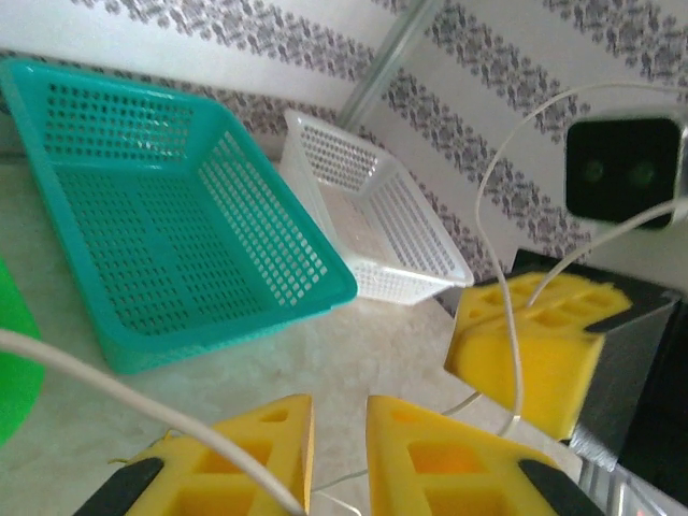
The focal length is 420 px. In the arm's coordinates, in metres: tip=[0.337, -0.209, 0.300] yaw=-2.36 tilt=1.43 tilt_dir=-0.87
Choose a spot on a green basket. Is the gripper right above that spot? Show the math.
Green basket: pixel (19, 375)
Where the gripper would land: below the picture
Offset right in the picture ≈ -0.098 m
Offset up in the picture ≈ 0.096 m
Picture right, in the arm's axes = (cos(yaw), sin(yaw)) = (cos(-2.36), sin(-2.36)) = (-0.710, -0.704)
Picture up, in the arm's axes = (-sin(yaw), cos(yaw)) = (0.704, -0.710)
Move = offset right * picture right + offset up * picture up = -0.098 * (-0.710, -0.704) + 0.096 * (0.704, -0.710) = (0.137, 0.001) m
Target = tip + move = (0.337, -0.209) + (0.137, 0.001) = (0.474, -0.208) m
Length of the move = sqrt(0.137^2 + 0.001^2) = 0.137 m
Lined up (within 0.02 m)? 0.137 >= 0.02, so no
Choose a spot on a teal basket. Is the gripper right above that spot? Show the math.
Teal basket: pixel (197, 255)
Where the gripper would land: below the picture
Offset right in the picture ≈ -0.038 m
Offset up in the picture ≈ 0.355 m
Picture right, in the arm's axes = (cos(yaw), sin(yaw)) = (cos(-2.36), sin(-2.36)) = (-0.710, -0.704)
Picture up, in the arm's axes = (-sin(yaw), cos(yaw)) = (0.704, -0.710)
Move = offset right * picture right + offset up * picture up = -0.038 * (-0.710, -0.704) + 0.355 * (0.704, -0.710) = (0.277, -0.225) m
Target = tip + move = (0.337, -0.209) + (0.277, -0.225) = (0.614, -0.434) m
Length of the move = sqrt(0.277^2 + (-0.225)^2) = 0.357 m
Lined up (within 0.02 m)? 0.357 >= 0.02, so no
